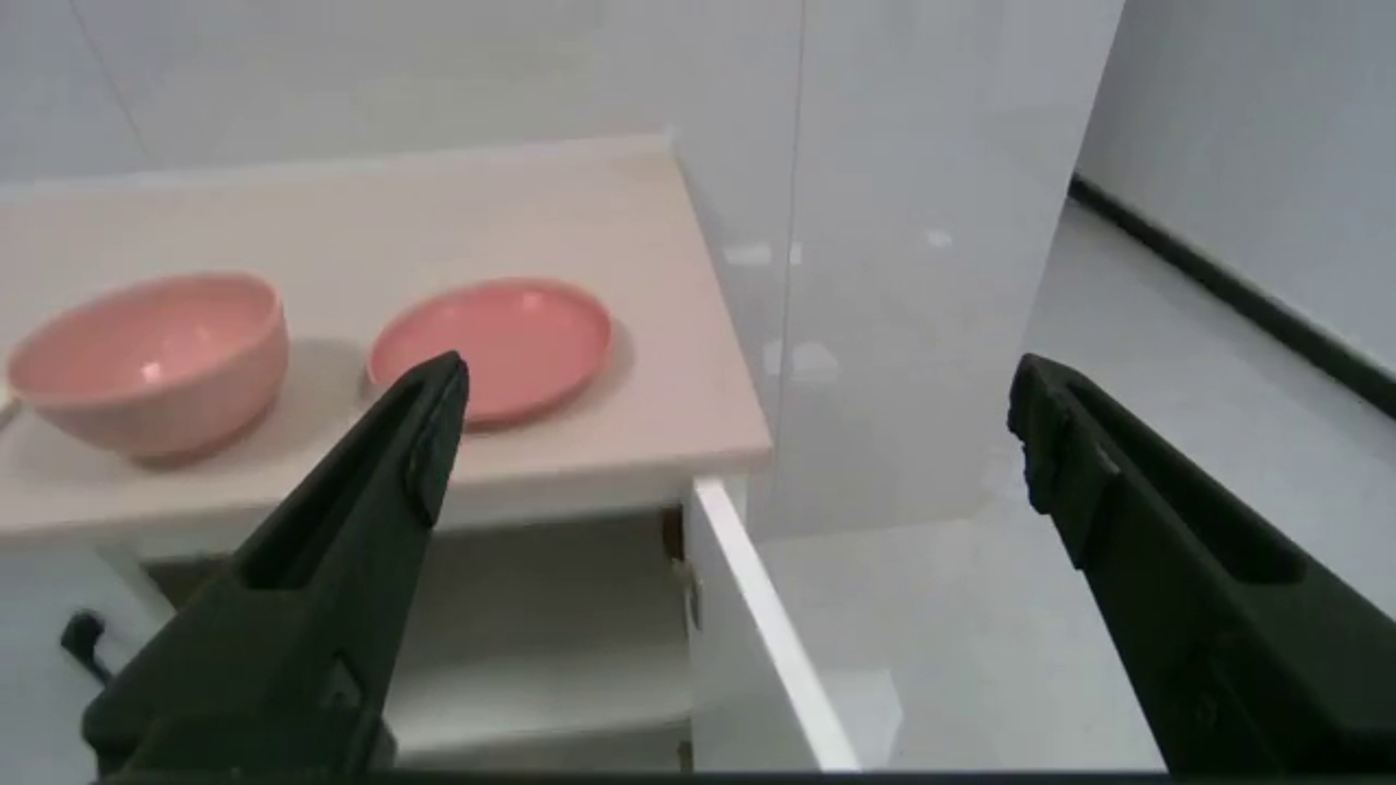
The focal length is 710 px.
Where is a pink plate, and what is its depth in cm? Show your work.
Pixel: (526, 325)
Edge pixels: (371, 353), (605, 353)
Span in the image = 605 - 371 = 234 px
True span ≈ 15.8 cm
Distance = focal length * true span / span in the image = 710 * 15.8 / 234 = 47.9 cm
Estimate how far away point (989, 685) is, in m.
1.02
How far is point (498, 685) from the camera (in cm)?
66.1
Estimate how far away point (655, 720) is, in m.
0.65
